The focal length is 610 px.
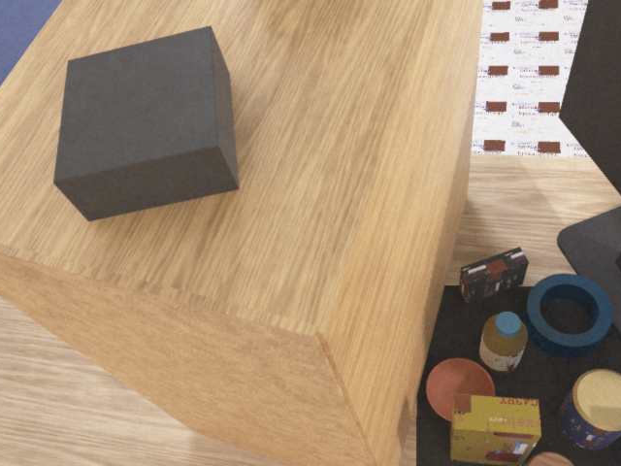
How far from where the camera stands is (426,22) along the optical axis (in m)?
0.410

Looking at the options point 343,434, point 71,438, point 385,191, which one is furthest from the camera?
point 71,438

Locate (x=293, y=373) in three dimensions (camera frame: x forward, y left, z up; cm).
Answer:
(39.0, 1.1, -9.0)

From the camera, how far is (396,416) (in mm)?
686

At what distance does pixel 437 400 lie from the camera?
2.821 feet

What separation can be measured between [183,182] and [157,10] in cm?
19.0

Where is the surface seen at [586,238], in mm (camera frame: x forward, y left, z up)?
(947, -422, -8)

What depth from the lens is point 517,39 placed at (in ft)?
7.476

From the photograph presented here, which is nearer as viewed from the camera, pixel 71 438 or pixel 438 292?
pixel 438 292

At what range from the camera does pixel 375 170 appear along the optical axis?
356 mm

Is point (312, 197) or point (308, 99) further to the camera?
point (308, 99)

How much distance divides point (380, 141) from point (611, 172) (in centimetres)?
64.8

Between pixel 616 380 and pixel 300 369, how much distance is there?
528mm

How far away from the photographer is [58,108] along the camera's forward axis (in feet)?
1.416

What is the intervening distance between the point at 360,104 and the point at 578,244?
0.682 meters

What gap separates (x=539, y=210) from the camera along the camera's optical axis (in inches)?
39.23

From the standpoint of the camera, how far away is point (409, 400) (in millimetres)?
796
